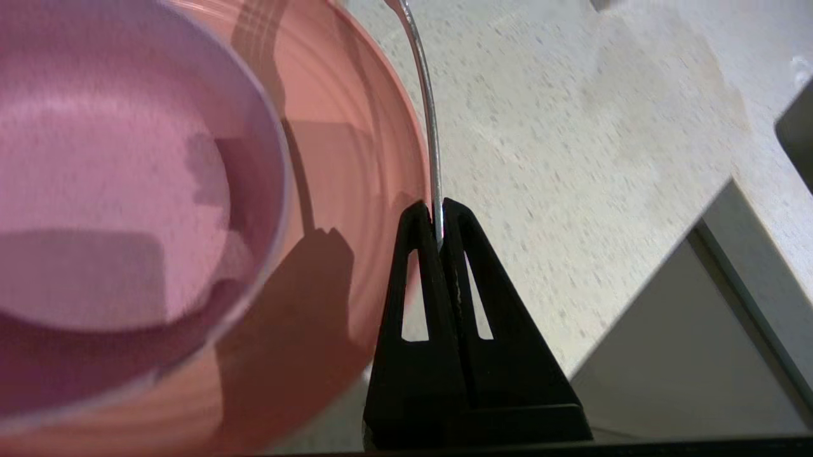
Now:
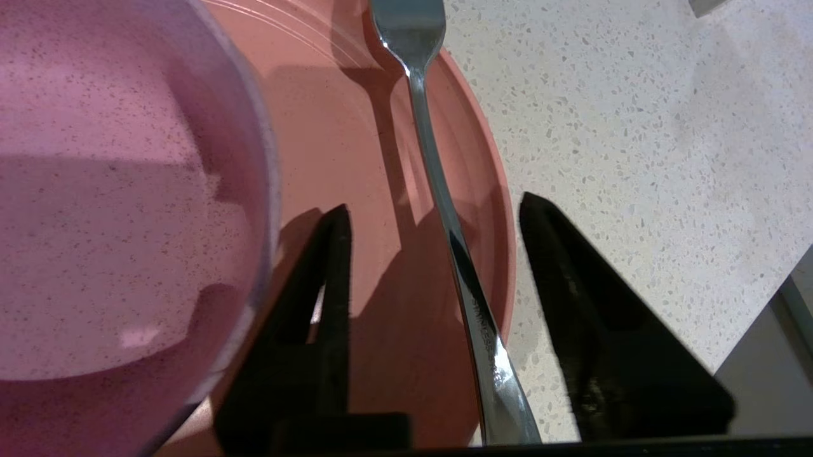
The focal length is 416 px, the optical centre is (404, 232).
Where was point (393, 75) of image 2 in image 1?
moved
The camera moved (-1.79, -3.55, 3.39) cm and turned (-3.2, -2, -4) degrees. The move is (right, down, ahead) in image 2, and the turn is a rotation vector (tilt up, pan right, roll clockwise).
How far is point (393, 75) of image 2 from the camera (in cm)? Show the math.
Match in image 1: it moved, so can't triangulate
Depth by eye ≈ 15.5 cm
